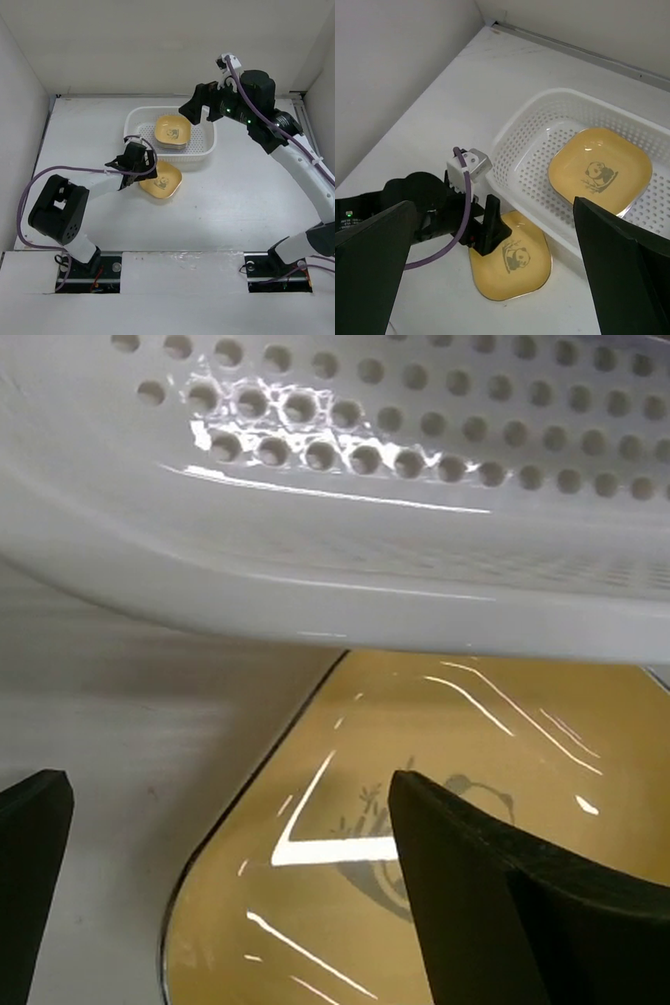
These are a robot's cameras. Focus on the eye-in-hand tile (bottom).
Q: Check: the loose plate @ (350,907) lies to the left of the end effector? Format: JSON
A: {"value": false}
